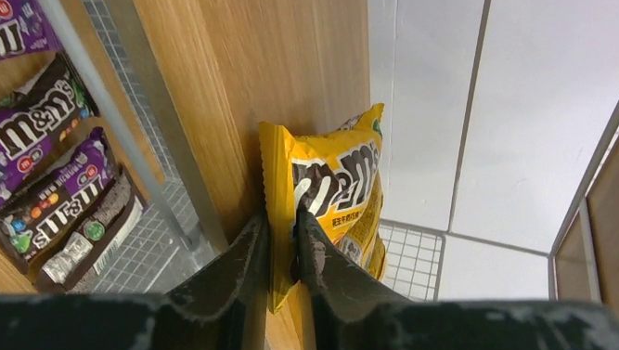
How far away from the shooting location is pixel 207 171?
0.12 m

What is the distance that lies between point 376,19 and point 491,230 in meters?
0.33

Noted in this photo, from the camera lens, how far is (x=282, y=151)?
129 millimetres

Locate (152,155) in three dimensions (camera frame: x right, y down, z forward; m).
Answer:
(-0.172, -0.021, 0.430)

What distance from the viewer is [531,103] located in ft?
1.42

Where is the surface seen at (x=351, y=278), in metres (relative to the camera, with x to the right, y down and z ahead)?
(0.009, 0.022, 0.087)

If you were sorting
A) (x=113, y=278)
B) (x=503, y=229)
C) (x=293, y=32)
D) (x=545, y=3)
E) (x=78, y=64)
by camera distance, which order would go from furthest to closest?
(x=503, y=229), (x=113, y=278), (x=545, y=3), (x=78, y=64), (x=293, y=32)

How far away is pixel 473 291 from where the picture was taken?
660 mm

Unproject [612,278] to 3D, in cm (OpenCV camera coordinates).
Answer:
(16.7, 5.7, 22.9)

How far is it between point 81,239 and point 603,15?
49.5 centimetres

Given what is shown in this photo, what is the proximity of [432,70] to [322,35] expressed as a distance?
28.9 centimetres

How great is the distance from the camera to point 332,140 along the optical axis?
0.16m

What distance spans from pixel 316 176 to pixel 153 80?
68 mm

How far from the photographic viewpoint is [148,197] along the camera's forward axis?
431 mm

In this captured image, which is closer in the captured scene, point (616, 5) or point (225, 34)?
point (225, 34)

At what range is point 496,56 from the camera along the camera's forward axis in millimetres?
410

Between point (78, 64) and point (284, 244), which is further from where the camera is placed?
point (78, 64)

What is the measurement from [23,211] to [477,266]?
58.4 centimetres

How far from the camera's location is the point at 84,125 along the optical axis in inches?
13.17

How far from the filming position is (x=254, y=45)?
5.12 inches

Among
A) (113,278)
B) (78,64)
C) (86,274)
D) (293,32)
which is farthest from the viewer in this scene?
(113,278)

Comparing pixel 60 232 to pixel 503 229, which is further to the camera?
pixel 503 229

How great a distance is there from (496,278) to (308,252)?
23.88 inches
